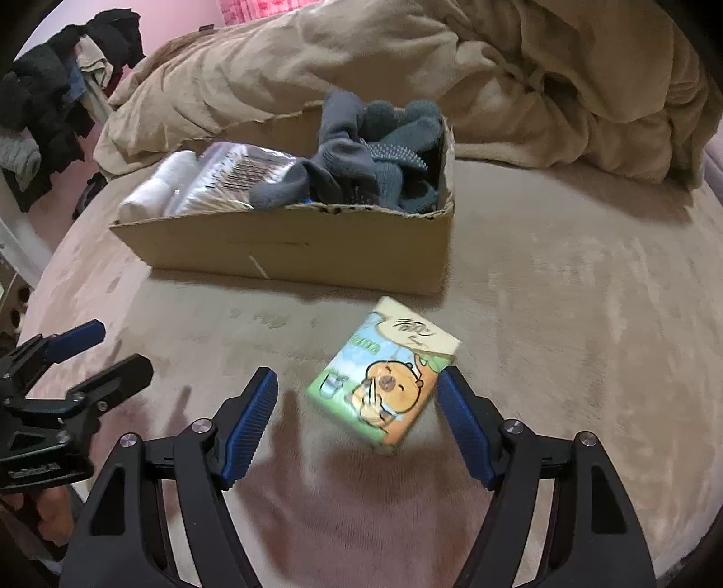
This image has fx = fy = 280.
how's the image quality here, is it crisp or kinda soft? a bit soft and smudgy
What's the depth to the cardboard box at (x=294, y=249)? 5.7 inches.
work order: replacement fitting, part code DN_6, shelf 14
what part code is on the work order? the part code is DN_6.
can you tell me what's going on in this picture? a black gripper with blue pads is reaching toward a small packet with a cartoon bear on it, lying on a beige bed cover in front of an open cardboard box holding grey gloves and other items.
